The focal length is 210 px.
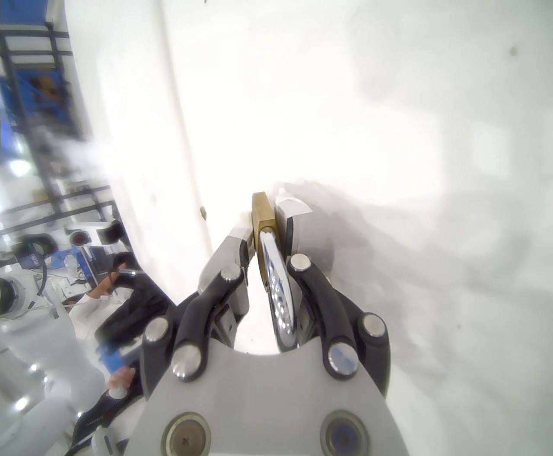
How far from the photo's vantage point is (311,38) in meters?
0.08

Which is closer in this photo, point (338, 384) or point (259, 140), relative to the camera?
point (338, 384)

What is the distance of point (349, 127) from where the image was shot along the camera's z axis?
86 millimetres

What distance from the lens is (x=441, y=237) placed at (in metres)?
0.08

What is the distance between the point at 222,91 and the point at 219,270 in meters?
0.11

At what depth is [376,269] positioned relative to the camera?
10.0 centimetres

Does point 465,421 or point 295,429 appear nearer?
point 295,429

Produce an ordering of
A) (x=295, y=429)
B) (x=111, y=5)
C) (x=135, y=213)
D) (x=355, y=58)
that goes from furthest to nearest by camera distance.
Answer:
1. (x=135, y=213)
2. (x=111, y=5)
3. (x=355, y=58)
4. (x=295, y=429)

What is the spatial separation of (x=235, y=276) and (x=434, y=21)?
4.24 inches

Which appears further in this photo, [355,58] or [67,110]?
[67,110]

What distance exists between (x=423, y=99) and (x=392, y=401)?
166 mm

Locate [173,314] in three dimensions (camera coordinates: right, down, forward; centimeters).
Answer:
(-3.9, 3.6, 7.8)

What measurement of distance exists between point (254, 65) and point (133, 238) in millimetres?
523

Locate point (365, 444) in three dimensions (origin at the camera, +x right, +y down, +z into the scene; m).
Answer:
(0.020, 0.049, 0.042)

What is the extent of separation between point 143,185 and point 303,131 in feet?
0.91

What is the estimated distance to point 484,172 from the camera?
0.06 m

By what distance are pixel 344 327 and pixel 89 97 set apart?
0.53 metres

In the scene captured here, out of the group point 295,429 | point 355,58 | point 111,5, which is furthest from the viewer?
point 111,5

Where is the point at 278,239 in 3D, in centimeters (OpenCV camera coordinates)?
(0.2, 1.0, 10.3)

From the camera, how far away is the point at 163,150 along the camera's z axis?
0.21 m

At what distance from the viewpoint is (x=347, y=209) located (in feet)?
0.33

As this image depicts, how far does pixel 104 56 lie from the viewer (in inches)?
9.36

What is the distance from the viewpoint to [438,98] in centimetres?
6.4
